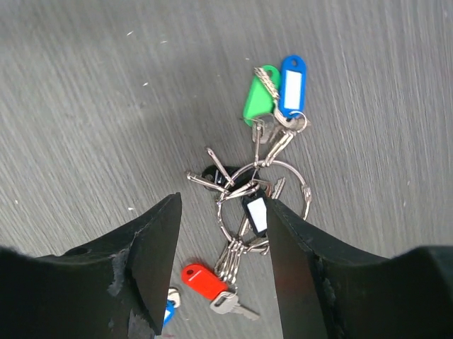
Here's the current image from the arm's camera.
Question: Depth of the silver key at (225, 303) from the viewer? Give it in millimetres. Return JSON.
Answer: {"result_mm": 252}

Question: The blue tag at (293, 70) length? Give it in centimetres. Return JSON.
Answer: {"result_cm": 4.8}

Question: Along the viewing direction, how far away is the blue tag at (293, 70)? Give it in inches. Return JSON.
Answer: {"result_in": 8.5}

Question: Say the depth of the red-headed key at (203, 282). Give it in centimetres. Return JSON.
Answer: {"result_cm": 23.7}

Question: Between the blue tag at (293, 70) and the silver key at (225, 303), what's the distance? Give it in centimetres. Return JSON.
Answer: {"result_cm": 21.0}

